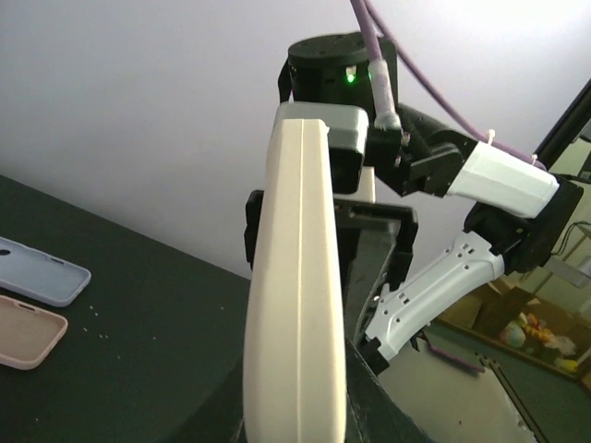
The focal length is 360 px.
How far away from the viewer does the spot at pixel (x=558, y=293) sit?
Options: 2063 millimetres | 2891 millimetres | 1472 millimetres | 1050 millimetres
2891 millimetres
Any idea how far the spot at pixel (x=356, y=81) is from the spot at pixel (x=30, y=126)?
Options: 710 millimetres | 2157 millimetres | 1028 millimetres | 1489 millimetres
710 millimetres
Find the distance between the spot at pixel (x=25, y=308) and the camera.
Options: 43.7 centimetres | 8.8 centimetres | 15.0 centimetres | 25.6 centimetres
43.7 centimetres
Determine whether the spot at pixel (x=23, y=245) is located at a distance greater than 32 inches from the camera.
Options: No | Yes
No
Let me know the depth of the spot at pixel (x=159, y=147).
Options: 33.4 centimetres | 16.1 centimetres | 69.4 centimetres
69.4 centimetres
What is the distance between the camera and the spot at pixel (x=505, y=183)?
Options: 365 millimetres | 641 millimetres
365 millimetres
